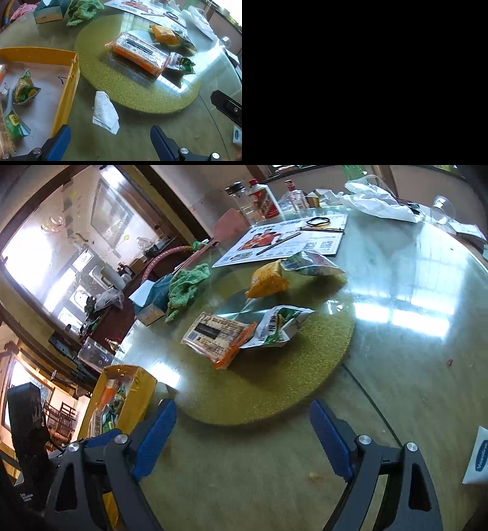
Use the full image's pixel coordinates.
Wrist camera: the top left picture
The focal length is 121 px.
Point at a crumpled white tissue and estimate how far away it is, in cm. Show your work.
Position in the image: (105, 110)
Endpoints: (93, 111), (117, 113)
Span in the image = √((117 − 93)² + (113 − 111)²) = 24 px
Real span ≈ 3.2 cm
Distance = focal length × real span ÷ span in the image = 121 × 3.2 ÷ 24 = 16.1 cm
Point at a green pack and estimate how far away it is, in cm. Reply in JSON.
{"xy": [23, 90], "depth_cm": 13.7}
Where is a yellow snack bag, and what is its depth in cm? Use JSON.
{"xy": [165, 35], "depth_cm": 24.9}
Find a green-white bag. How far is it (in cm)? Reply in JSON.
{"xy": [181, 63], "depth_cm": 22.6}
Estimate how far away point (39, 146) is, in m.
0.132
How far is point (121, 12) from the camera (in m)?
0.332
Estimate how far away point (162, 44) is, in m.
0.267
